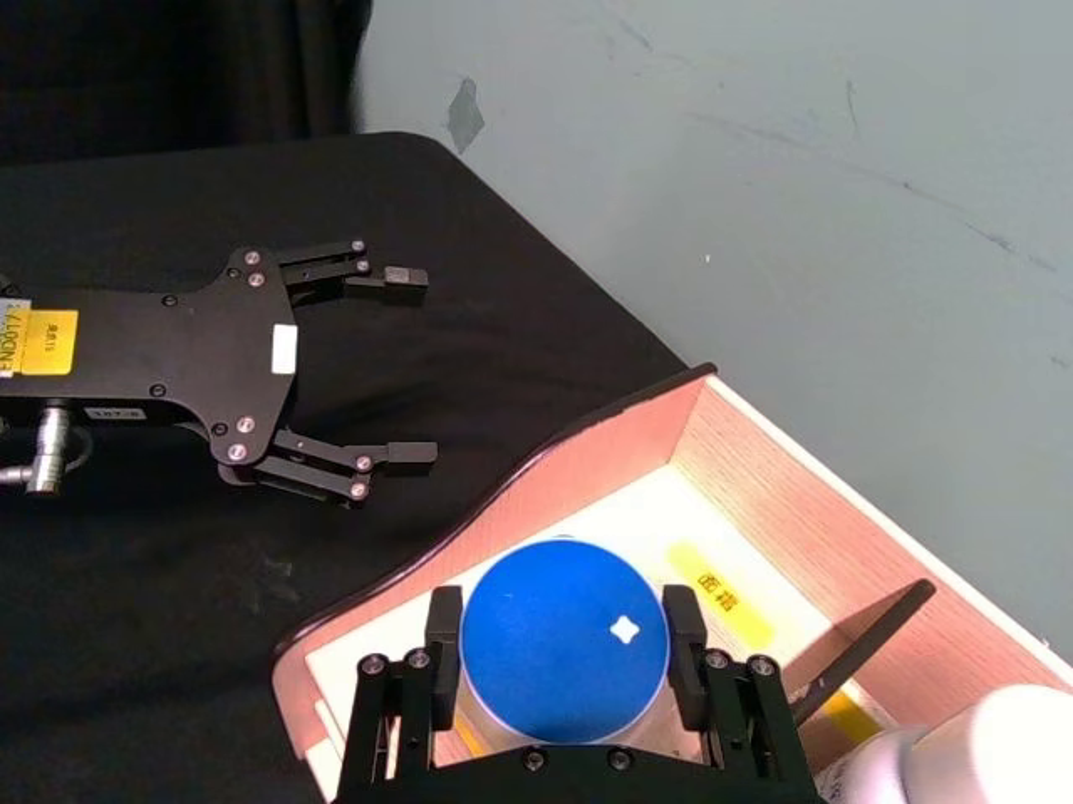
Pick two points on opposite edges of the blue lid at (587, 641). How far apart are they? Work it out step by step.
Actual size ≈ 4.6 cm
Opposite edges: (461, 641), (668, 641)
Size in pixels = 668 - 461 = 207 px
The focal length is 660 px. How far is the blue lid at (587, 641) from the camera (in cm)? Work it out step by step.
Distance from the camera = focal length · actual size / size in pixels = 660 · 4.6 / 207 = 14.7 cm
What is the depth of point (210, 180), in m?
0.591
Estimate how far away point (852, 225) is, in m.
0.367
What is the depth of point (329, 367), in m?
0.440
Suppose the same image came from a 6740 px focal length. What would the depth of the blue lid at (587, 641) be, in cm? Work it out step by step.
Distance from the camera = focal length · actual size / size in pixels = 6740 · 4.6 / 207 = 149.8 cm
